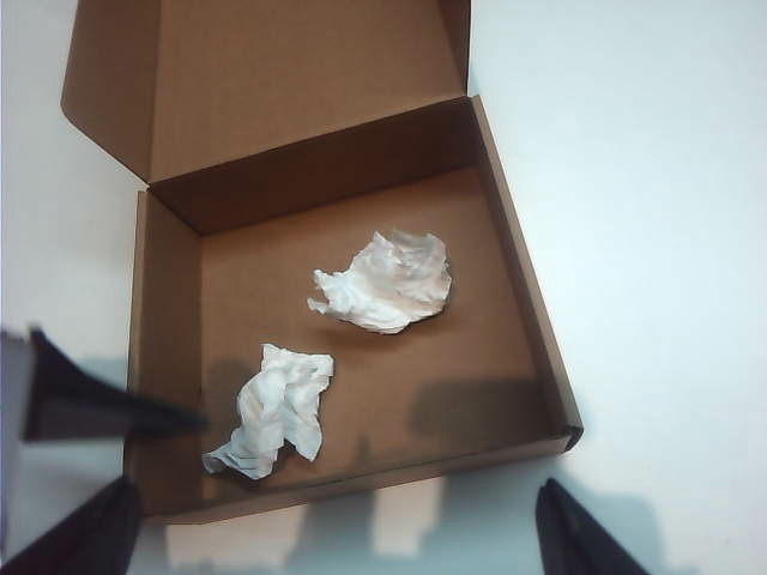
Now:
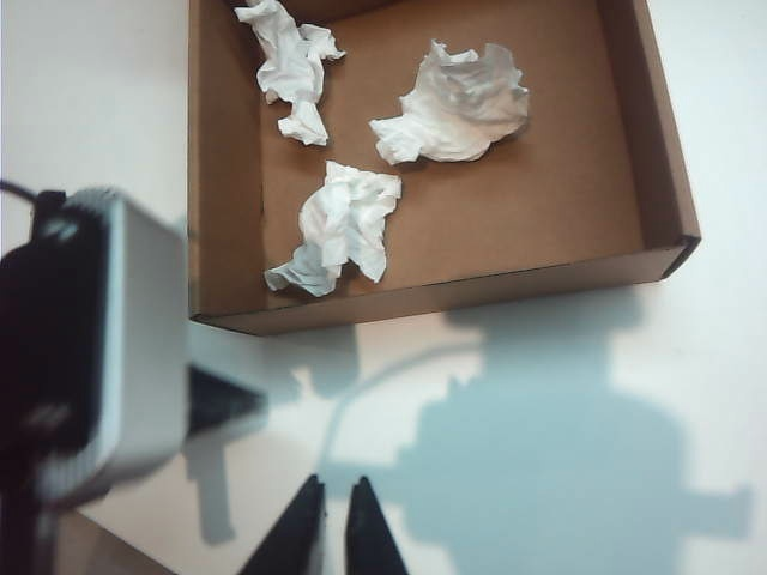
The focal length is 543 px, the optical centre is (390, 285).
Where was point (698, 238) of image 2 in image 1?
[580, 428]
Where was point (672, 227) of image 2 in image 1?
[559, 416]
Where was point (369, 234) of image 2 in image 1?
[304, 413]
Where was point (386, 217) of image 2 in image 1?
[320, 394]
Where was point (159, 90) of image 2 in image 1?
[105, 275]
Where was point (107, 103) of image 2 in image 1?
[51, 287]
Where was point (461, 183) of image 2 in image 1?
[388, 361]
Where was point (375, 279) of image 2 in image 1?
[310, 458]
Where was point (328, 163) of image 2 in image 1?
[265, 346]
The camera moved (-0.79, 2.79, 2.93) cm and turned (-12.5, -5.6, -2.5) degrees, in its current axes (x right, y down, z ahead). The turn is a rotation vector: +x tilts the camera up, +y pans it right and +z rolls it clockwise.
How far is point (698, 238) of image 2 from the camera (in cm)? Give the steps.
Match in image 1: (580, 428)
Lens distortion: small
With the camera's turn undone = (580, 428) rotated by (12.5, 5.6, 2.5) degrees = (630, 319)
Disparity in y = 319 - 238 = 81 px
Pixels from centre = 319 - 285 = 34 px
Depth = (focal length · move down - pixels from centre · move ahead) / disparity = (543 · 2.79 - 34 · 2.93) / 81 = (1514.97 - 99.62) / 81 = 1415.35 / 81 = 17.5 cm
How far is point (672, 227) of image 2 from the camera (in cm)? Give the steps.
Match in image 1: (559, 416)
Lens distortion: small
With the camera's turn undone = (559, 416) rotated by (12.5, 5.6, 2.5) degrees = (610, 306)
Disparity in y = 306 - 227 = 79 px
Pixels from centre = 306 - 285 = 21 px
Depth = (focal length · move down - pixels from centre · move ahead) / disparity = (543 · 2.79 - 21 · 2.93) / 79 = (1514.97 - 61.53) / 79 = 1453.44 / 79 = 18.4 cm
